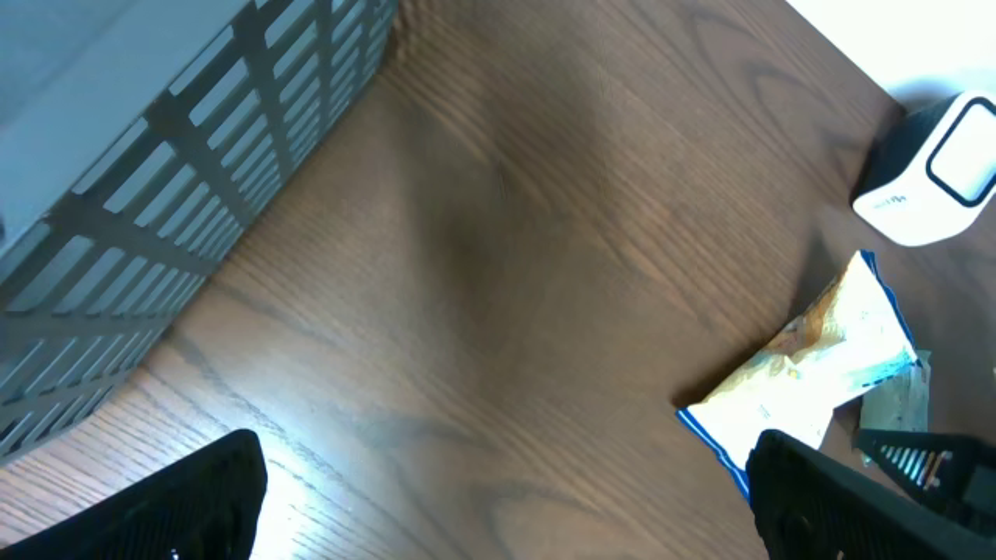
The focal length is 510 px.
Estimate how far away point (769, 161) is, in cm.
48.3
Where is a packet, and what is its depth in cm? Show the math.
Pixel: (838, 350)
Endpoints: (716, 453), (894, 301)
Apparent span = √((894 - 716)² + (453 - 301)²) = 234 px
Actual span ≈ 18.6 cm
Distance = focal length × actual span / apparent span = 510 × 18.6 / 234 = 40.5 cm
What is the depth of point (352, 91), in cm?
35.2
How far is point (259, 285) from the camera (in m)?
0.353
